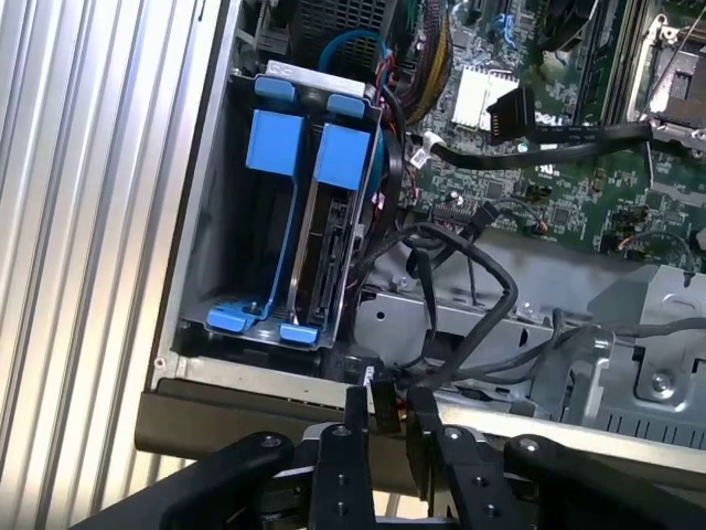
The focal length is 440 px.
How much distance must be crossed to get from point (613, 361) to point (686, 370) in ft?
0.16

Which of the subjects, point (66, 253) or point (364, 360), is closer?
point (364, 360)

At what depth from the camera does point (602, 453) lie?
0.638 feet

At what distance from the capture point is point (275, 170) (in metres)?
0.19

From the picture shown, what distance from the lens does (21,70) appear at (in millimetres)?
327

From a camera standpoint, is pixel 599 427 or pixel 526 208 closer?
pixel 599 427

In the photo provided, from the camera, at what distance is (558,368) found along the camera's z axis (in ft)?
0.79

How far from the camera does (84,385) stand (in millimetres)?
342

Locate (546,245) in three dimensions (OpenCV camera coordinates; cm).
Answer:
(15.7, -2.0, 35.5)

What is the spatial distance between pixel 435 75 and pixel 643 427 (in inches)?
9.92

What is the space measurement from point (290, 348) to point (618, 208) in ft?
0.97

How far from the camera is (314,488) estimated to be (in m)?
0.09

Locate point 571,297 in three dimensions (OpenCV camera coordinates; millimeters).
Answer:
(181, 23, 360)

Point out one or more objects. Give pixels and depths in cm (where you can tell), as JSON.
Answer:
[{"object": "disk", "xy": [331, 247], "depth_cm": 20.1}, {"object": "black wire plug", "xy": [383, 400]}]

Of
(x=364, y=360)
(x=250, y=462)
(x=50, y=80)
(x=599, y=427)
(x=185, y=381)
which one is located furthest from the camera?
(x=50, y=80)

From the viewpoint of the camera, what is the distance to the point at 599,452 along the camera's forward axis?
0.19 meters

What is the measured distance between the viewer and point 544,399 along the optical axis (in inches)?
9.73

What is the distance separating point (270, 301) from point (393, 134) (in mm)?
115
